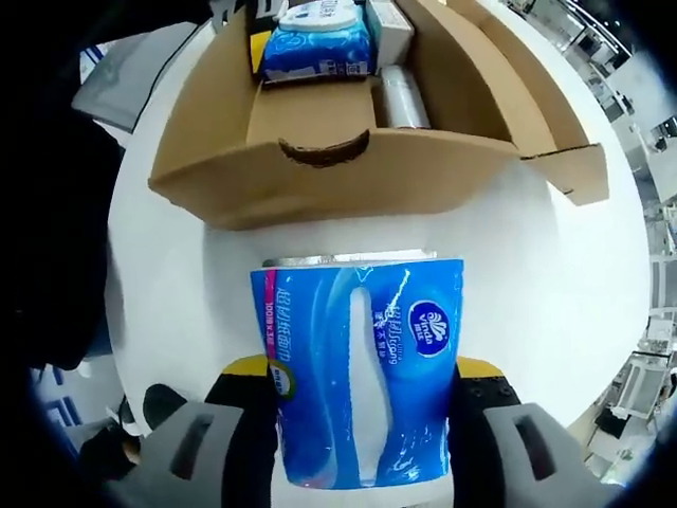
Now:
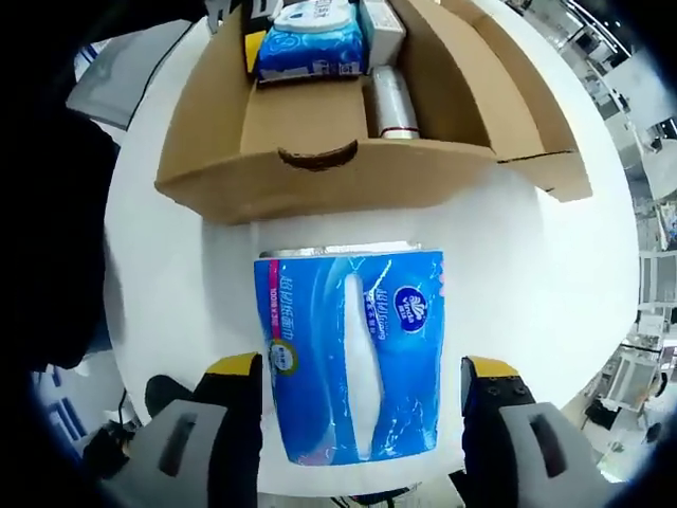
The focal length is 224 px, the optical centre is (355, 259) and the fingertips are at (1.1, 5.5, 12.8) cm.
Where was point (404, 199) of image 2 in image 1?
[417, 202]
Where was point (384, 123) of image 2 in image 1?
[394, 122]
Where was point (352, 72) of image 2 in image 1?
[360, 72]
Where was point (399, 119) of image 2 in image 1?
[409, 118]
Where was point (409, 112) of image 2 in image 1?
[420, 110]
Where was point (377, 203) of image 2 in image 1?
[388, 207]
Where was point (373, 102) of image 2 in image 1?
[383, 102]
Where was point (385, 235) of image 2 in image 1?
[398, 243]
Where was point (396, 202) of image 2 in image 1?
[407, 206]
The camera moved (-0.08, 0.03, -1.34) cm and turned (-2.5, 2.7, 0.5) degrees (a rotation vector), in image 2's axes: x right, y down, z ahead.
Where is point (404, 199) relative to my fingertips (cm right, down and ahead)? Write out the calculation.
Same point in image 1: (417, 202)
Lens distortion: small
With the camera's turn undone = (417, 202) rotated by (2.5, -2.7, -0.5) degrees = (406, 192)
Shift in y = 192 − 199 = -7 px, too small to triangulate
Depth by eye ≈ 13.5 cm
Right of the camera ≈ 3.1 cm
Down from the camera ≈ -3.8 cm
From the fingertips = (right, down, depth) − fingertips = (3.1, -3.8, 13.5) − (1.1, 5.5, 12.8) = (2.0, -9.3, 0.7) cm
Would the fingertips close on that exact spot? no
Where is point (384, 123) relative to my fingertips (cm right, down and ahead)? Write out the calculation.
Same point in image 1: (394, 122)
Lens distortion: noticeable, but triangulation still works here
With the camera's turn undone = (394, 122) rotated by (2.5, -2.7, -0.5) degrees = (383, 109)
Shift in y = 109 − 123 = -14 px
Pixels from centre = 109 − 259 = -150 px
Depth = (focal length × move down − pixels from centre × move ahead) ÷ shift = (224 × 0.03 − (-150) × (-1.34)) ÷ (-14) = (6.72 − 201) ÷ (-14) = -194.28 ÷ (-14) = 13.9 cm
Right of the camera ≈ 2.1 cm
Down from the camera ≈ -9.8 cm
From the fingertips = (right, down, depth) − fingertips = (2.1, -9.8, 13.9) − (1.1, 5.5, 12.8) = (1.0, -15.3, 1.1) cm
Would the fingertips close on that exact spot? no
